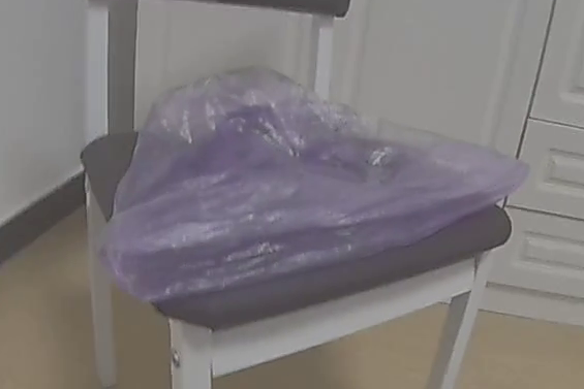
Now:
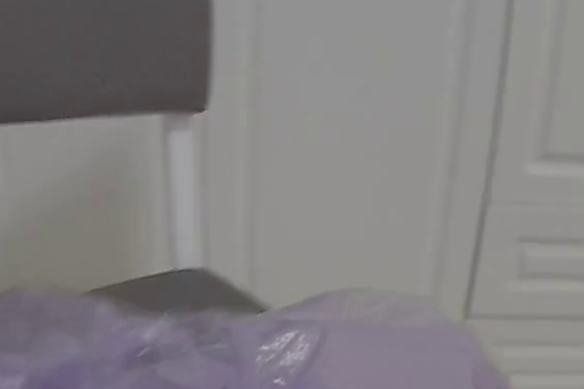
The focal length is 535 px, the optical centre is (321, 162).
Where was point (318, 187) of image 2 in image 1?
[405, 90]
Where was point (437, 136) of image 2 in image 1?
[497, 63]
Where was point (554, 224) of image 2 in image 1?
[578, 142]
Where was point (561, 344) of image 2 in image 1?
[575, 242]
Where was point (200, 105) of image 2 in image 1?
[341, 13]
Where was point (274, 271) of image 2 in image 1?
hidden
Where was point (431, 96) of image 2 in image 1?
[496, 32]
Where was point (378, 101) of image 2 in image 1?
[457, 32]
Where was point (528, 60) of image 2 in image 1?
[570, 14]
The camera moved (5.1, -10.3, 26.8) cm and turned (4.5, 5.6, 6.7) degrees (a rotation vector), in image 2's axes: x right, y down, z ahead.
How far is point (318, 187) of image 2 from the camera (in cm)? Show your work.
Match in image 1: (405, 90)
Lens distortion: small
Corrected for the turn = (405, 90) rotated by (-4.5, -5.6, -6.7) degrees = (345, 127)
Shift in y = 127 - 187 = -60 px
Pixels from centre = 127 - 162 = -35 px
Depth = (focal length * move down - pixels from centre * move ahead) / shift = (535 * (-10.3) - (-35) * 26.8) / (-60) = (-5510.5 - (-938)) / (-60) = -4572.5 / (-60) = 76.2 cm
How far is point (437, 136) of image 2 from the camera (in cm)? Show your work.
Match in image 1: (497, 63)
Lens distortion: too large to triangulate
Estimated depth: about 71.8 cm
